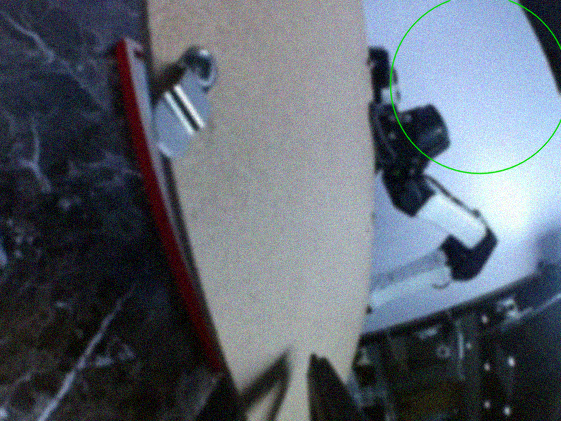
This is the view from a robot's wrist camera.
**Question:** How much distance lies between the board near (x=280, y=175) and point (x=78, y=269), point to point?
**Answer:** 202 mm

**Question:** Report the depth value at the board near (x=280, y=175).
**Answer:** 90 mm

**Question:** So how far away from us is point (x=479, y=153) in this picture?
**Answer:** 700 mm

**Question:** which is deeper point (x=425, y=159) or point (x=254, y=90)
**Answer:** Point (x=425, y=159)

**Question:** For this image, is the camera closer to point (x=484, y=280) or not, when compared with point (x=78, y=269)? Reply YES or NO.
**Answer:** NO

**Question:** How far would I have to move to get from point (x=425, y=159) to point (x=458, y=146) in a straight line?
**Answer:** 440 mm

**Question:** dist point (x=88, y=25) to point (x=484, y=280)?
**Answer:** 1097 mm

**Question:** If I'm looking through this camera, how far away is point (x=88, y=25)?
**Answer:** 275 mm

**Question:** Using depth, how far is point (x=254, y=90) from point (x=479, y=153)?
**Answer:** 869 mm

